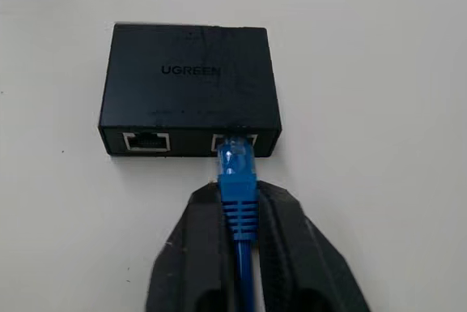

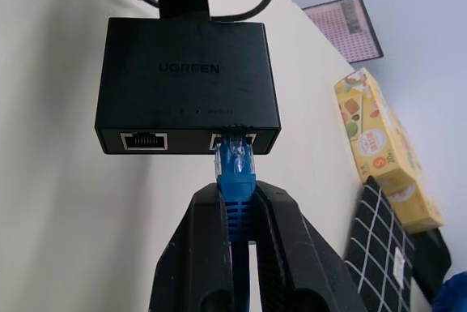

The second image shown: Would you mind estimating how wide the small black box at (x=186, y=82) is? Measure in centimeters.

approx. 6.0 centimetres

